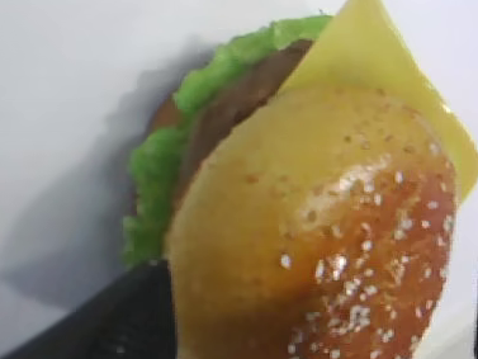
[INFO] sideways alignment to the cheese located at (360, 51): 1.0 centimeters right.
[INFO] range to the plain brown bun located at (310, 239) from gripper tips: 2.0 centimeters.
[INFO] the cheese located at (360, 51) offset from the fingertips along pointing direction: 6.5 centimeters.
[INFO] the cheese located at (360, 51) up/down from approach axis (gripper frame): 4.2 centimeters up.
